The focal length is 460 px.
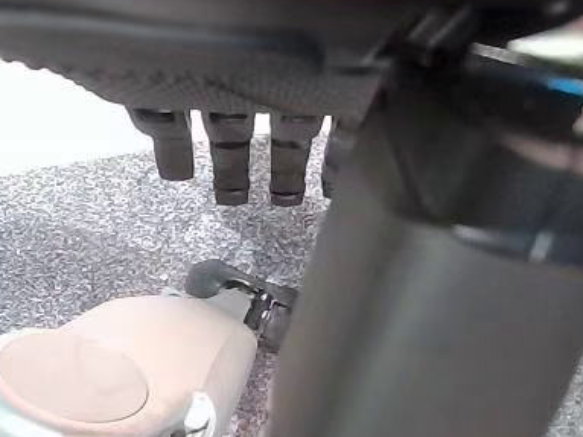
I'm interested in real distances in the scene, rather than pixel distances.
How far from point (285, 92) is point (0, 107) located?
0.523 meters

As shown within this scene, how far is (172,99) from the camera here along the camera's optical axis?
0.088 m

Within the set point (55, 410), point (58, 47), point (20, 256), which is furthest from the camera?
point (20, 256)

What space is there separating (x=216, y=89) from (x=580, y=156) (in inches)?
2.13

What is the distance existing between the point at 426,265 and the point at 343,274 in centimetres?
1.4

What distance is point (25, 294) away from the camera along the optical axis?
47.8 cm

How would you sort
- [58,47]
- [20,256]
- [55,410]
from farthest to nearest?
[20,256], [55,410], [58,47]

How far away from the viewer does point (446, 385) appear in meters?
0.066

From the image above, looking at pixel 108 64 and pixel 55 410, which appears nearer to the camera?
pixel 108 64

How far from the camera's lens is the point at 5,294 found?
1.559 ft

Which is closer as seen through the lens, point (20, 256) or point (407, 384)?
point (407, 384)

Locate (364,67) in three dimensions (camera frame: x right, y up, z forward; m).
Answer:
(0.010, 0.021, 0.065)

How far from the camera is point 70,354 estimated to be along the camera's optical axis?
0.558 feet

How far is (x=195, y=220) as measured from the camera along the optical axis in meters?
0.508

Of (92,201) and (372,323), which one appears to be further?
(92,201)

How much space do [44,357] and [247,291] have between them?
0.313 metres

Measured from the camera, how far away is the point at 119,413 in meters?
0.158

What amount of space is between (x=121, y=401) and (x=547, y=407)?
14.5 centimetres

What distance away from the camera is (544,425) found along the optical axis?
68mm

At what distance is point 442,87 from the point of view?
0.063 m

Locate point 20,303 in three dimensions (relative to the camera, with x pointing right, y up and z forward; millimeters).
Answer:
(-294, -92, 477)

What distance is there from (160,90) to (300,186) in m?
0.133

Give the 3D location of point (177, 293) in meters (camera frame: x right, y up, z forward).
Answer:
(-0.127, -0.082, 0.499)
